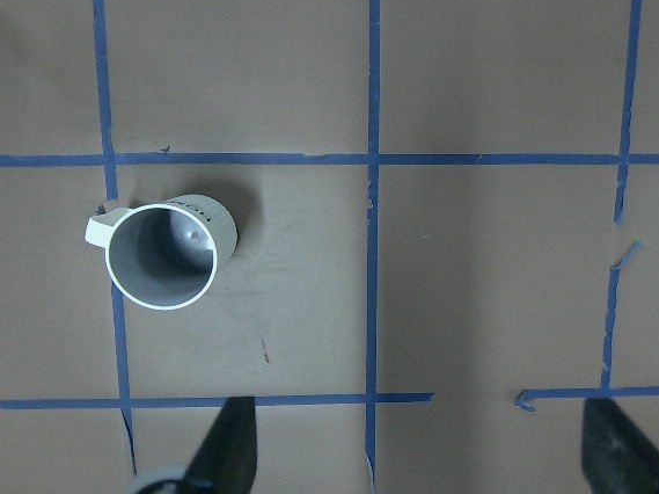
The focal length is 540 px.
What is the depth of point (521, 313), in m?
0.533
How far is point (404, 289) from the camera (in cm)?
52.2
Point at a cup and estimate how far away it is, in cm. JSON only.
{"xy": [168, 247], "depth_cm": 50.1}
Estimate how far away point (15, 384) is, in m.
0.514
